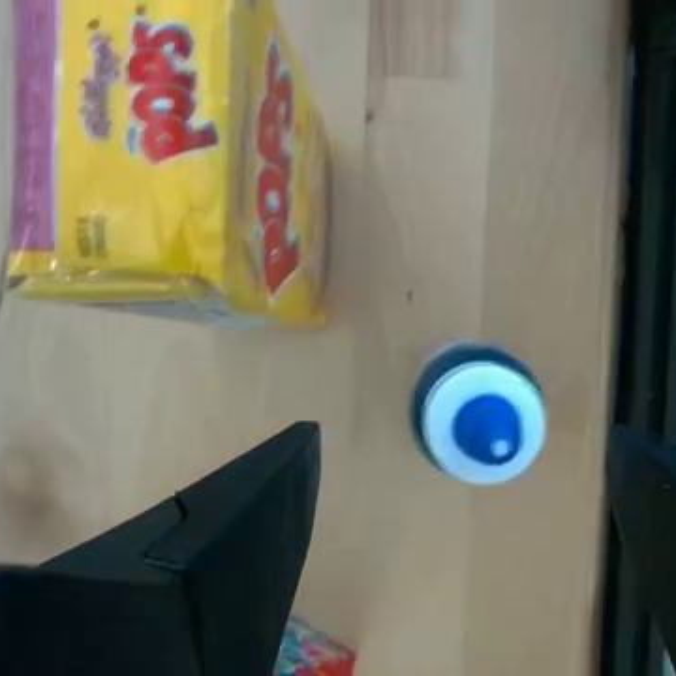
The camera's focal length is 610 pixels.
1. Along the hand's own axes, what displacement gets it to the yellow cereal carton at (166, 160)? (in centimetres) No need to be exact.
left 5 centimeters / up 5 centimeters / forward 1 centimeter
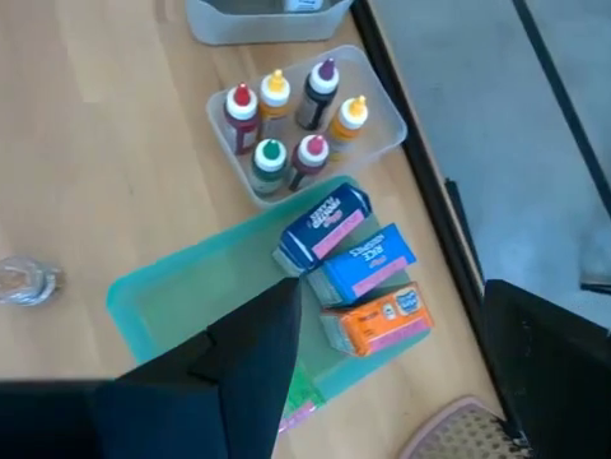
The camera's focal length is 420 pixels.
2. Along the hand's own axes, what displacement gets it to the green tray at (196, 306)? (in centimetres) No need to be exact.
left 18 centimeters / down 17 centimeters / forward 27 centimeters
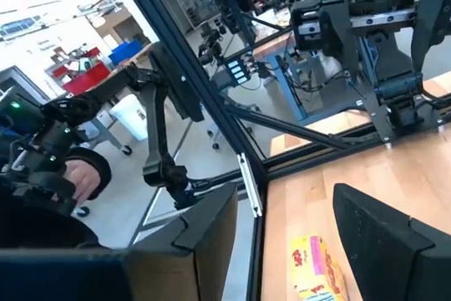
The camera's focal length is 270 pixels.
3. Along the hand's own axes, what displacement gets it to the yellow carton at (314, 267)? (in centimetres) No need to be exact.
right 5 centimeters / down 20 centimeters / forward 16 centimeters
